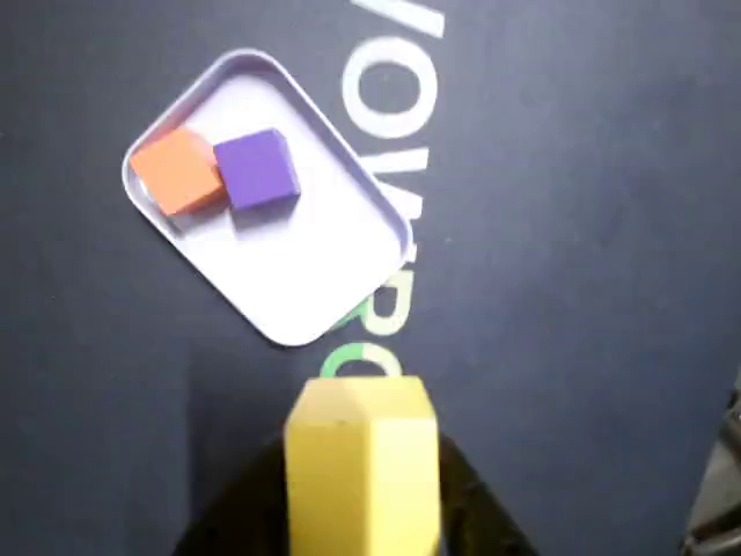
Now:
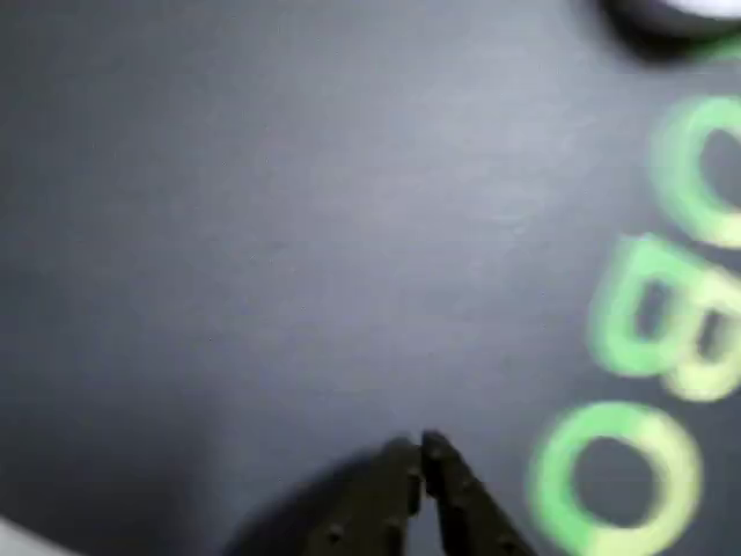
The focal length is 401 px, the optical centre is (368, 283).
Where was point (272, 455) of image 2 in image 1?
[163, 513]
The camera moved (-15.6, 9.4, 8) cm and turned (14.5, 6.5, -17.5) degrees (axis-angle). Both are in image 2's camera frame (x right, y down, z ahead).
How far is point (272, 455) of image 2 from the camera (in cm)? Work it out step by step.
Match in image 1: (163, 513)
Lens distortion: small
Without the rotation = (163, 513) rotated by (-14.5, -6.5, 17.5) degrees = (-44, 593)
Disparity in x = -44 - 272 = -316 px
Pixels from centre = -44 - 368 = -412 px
Depth = (focal length * move right - pixels from centre * move ahead) / disparity = (401 * (-15.6) - (-412) * 8) / (-316) = (-6255.6 - (-3296)) / (-316) = -2959.6 / (-316) = 9.4 cm
